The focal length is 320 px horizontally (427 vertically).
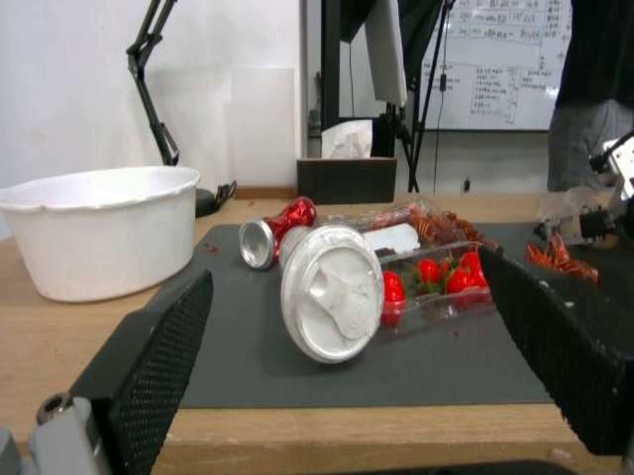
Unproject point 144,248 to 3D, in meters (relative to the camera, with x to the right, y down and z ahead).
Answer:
(-0.207, 0.007, 0.386)

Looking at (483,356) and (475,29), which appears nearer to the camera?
(483,356)

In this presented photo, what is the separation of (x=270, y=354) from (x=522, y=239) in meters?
0.474

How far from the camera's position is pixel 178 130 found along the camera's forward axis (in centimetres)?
82.9

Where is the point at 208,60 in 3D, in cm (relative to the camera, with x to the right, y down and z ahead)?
(-26.5, -33.4, 79.1)

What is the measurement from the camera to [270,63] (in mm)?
790

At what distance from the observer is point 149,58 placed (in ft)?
2.590

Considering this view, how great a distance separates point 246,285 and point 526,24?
2798 millimetres

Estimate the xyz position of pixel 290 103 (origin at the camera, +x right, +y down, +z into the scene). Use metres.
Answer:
(-0.062, -0.259, 0.809)

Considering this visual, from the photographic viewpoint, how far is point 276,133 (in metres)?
0.827

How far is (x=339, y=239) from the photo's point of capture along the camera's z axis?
266 millimetres

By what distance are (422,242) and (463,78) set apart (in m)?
2.406

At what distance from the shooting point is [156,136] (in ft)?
2.321

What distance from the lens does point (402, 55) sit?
1330 millimetres

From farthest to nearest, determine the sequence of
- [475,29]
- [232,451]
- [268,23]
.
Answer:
[475,29], [268,23], [232,451]

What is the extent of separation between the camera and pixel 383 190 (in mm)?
760

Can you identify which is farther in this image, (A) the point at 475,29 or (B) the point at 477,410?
(A) the point at 475,29

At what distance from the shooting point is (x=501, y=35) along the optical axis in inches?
93.32

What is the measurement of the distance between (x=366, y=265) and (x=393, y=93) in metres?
1.208

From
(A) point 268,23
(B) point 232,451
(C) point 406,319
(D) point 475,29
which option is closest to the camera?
(B) point 232,451

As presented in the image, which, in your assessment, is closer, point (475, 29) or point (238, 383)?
point (238, 383)

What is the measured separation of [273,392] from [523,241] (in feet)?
1.572

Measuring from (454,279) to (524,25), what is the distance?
2700mm
